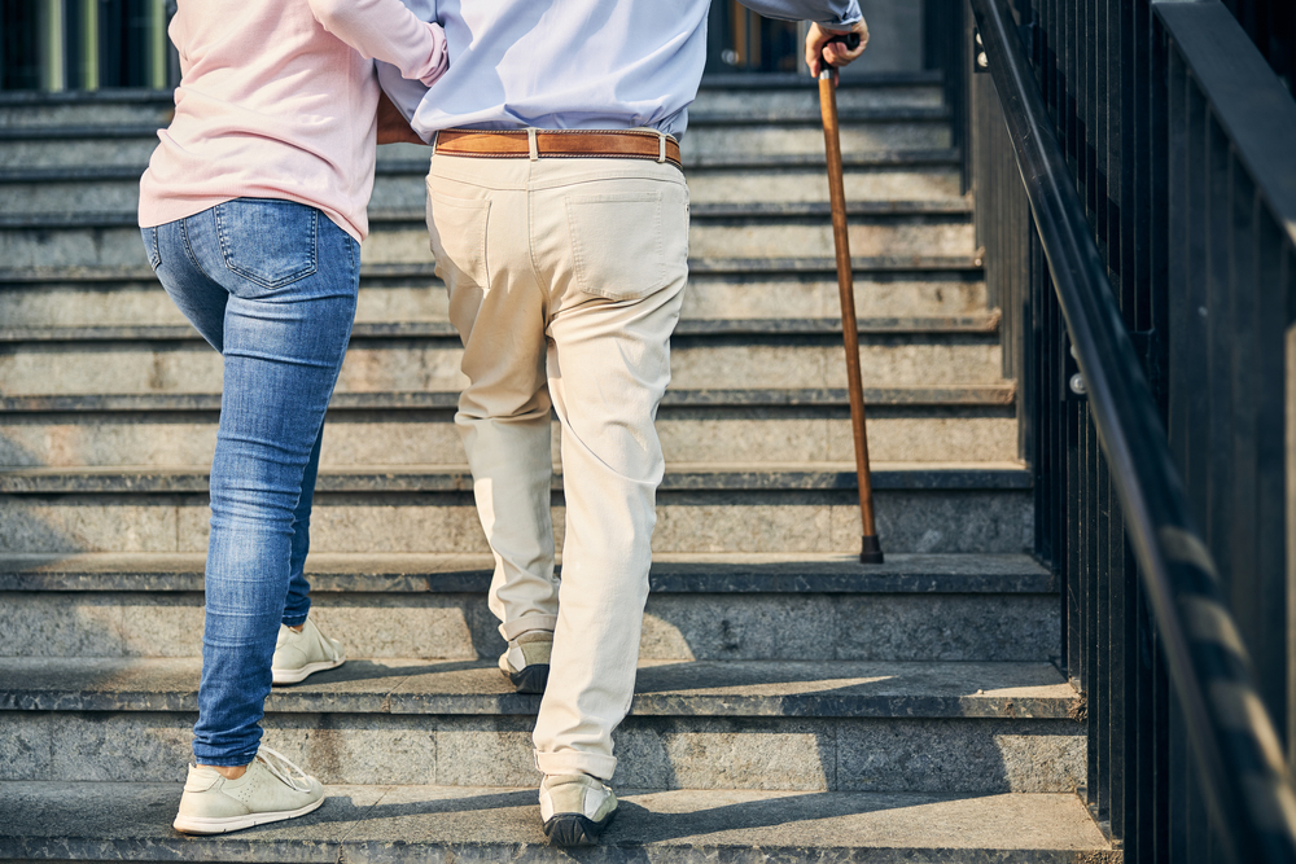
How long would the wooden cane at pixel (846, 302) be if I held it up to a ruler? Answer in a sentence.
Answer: Based on the photo, the length of the wooden cane at pixel (846, 302) is estimated at 1.01 m.
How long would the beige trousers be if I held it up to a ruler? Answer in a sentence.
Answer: Based on the photo, the length of the beige trousers is estimated at 0.91 m.
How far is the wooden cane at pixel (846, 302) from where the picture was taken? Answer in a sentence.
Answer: Measured from the camera, the wooden cane at pixel (846, 302) is 3.24 m away.
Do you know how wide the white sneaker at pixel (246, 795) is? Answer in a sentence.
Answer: The estimated width of the white sneaker at pixel (246, 795) is 0.09 m.
